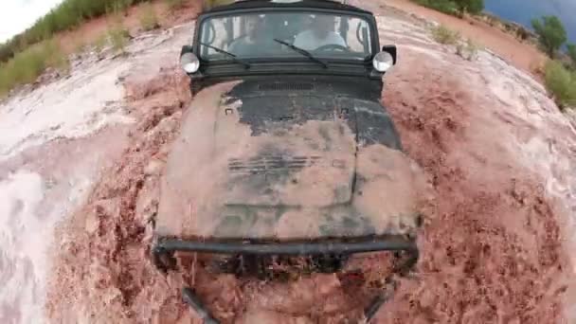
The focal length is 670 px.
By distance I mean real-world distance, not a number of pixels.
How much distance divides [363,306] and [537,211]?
113 inches

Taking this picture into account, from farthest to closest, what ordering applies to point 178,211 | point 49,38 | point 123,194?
point 49,38, point 123,194, point 178,211

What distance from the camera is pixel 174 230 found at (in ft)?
12.7

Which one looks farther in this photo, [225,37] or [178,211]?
[225,37]

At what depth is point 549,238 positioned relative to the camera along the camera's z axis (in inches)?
244

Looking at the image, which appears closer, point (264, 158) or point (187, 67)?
point (264, 158)

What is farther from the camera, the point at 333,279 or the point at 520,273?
the point at 520,273

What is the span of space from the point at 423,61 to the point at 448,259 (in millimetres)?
3817

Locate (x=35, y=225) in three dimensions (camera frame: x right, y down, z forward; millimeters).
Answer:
(-2395, 607, 6336)

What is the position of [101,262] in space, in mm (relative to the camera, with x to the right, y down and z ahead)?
(-1561, 846, 5602)

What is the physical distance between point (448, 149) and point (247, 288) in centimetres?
314

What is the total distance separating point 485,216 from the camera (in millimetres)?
6000

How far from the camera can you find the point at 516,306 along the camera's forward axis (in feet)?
18.2

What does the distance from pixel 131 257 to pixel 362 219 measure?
252cm

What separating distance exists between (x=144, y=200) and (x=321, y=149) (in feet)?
7.57

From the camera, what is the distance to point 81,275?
5664 millimetres

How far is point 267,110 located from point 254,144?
41cm

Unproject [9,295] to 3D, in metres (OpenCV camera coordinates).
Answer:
(-2.46, 1.18, 5.90)

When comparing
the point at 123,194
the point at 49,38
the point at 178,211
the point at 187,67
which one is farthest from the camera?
the point at 49,38

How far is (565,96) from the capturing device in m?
9.30

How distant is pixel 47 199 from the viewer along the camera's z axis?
656cm

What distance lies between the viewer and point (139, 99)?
7922 mm

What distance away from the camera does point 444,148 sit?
22.0 ft
